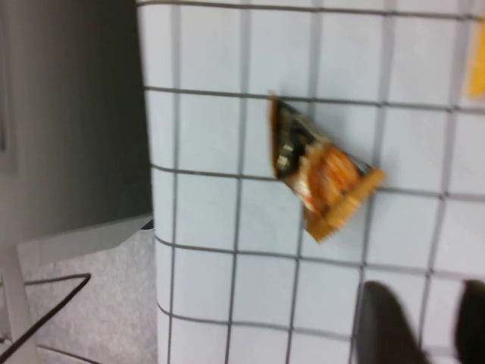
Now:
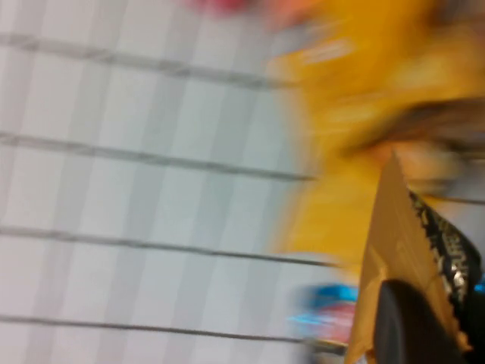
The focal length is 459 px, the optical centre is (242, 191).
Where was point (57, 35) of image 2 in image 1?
out of view
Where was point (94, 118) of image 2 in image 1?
out of view
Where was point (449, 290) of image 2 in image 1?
on the gripper
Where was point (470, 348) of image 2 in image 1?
on the gripper
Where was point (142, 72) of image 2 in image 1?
out of view
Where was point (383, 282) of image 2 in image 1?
on the gripper
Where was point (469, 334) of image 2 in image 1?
on the gripper
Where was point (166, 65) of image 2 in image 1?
out of view
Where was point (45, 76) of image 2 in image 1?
out of view
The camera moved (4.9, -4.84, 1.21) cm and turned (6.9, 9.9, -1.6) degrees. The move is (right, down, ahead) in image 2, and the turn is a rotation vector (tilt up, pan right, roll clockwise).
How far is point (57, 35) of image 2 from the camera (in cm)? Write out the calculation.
In image 1: out of view, so can't triangulate
Depth ≈ 26.1 cm
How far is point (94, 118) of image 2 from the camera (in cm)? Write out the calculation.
In image 1: out of view, so can't triangulate
Depth ≈ 26.8 cm
